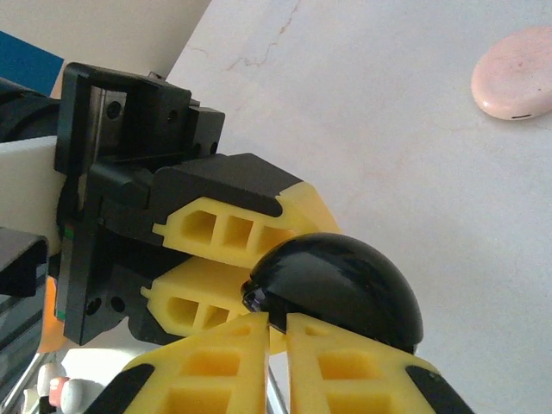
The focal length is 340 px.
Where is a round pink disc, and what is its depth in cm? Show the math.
Position in the image: (512, 73)
Edges: (511, 34), (511, 119)
Size in the image = 119 - 34 = 85 px
True size ≈ 4.6 cm
Distance = focal length * true size / size in the image = 340 * 4.6 / 85 = 18.4 cm
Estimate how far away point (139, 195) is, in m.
0.100
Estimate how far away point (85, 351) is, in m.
0.555
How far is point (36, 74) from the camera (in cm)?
52.4
